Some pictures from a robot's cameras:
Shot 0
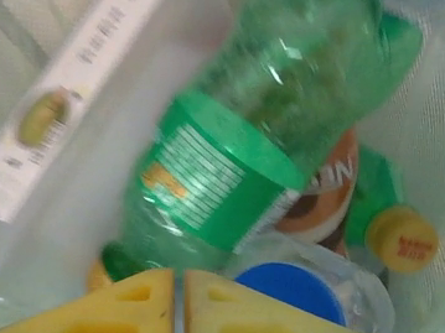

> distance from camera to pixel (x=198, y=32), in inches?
The image puts pixel (x=198, y=32) at a depth of 8.8 inches.
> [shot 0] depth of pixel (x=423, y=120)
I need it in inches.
In camera coordinates, pixel (x=423, y=120) has a depth of 9.1 inches.
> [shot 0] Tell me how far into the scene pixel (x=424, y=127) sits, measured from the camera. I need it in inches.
The depth of pixel (x=424, y=127) is 9.1 inches.
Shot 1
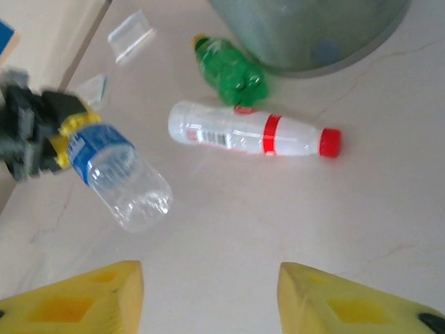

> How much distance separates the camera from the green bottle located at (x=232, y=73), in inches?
The camera sees the green bottle located at (x=232, y=73) at a depth of 15.7 inches.
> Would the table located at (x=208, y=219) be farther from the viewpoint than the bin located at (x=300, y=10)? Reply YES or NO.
YES.
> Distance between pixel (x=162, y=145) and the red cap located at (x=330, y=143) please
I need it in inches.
Pixel (x=162, y=145) and the red cap located at (x=330, y=143) are 10.0 inches apart.
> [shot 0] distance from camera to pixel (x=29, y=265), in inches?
The distance from the camera to pixel (x=29, y=265) is 7.7 inches.
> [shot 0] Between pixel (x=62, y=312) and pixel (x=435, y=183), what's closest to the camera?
Comparing pixel (x=62, y=312) and pixel (x=435, y=183), the smaller distance from the camera belongs to pixel (x=62, y=312).
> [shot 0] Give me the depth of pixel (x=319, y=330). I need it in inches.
Looking through the camera, pixel (x=319, y=330) is about 2.8 inches away.
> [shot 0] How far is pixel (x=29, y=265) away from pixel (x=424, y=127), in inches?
Measured point to point, pixel (x=29, y=265) and pixel (x=424, y=127) are 7.2 inches apart.
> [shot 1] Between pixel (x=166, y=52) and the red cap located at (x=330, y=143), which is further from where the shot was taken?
Between the red cap located at (x=330, y=143) and pixel (x=166, y=52), the one lying at greater depth is pixel (x=166, y=52).
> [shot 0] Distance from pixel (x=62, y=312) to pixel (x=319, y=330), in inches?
Going straight from pixel (x=319, y=330) to pixel (x=62, y=312) covers 1.5 inches.
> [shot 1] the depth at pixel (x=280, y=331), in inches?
In camera coordinates, pixel (x=280, y=331) has a depth of 12.2 inches.
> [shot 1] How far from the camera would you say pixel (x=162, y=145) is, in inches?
The range from the camera to pixel (x=162, y=145) is 19.3 inches.
